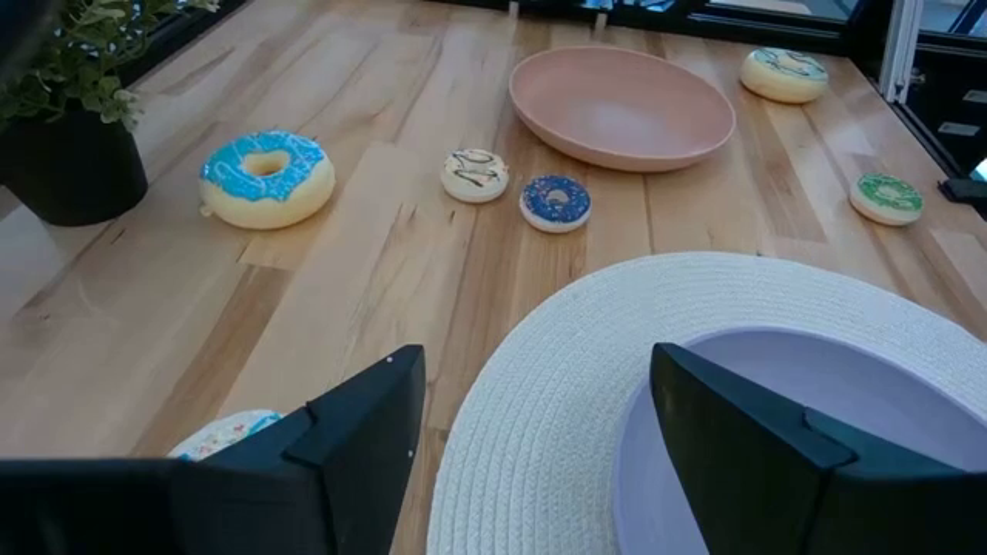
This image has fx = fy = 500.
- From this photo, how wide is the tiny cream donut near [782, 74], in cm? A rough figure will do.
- 8 cm
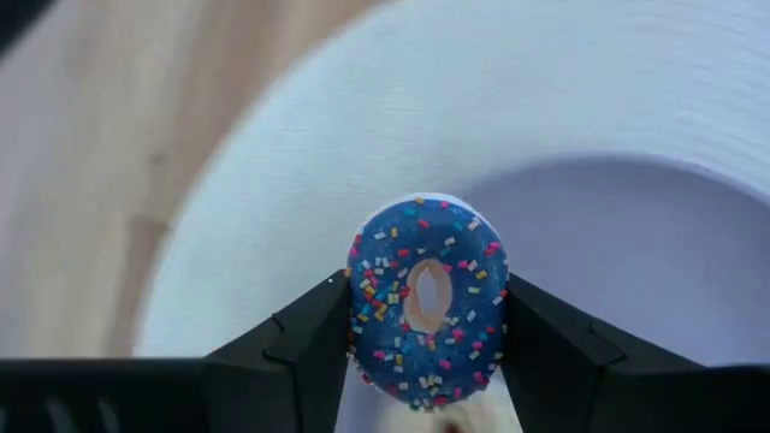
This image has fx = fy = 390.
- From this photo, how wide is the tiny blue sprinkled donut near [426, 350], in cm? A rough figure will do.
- 4 cm
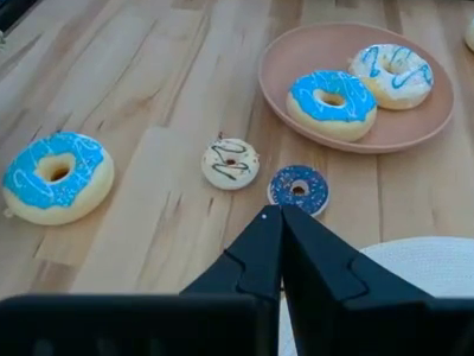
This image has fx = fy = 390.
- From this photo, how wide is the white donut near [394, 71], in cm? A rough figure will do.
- 8 cm
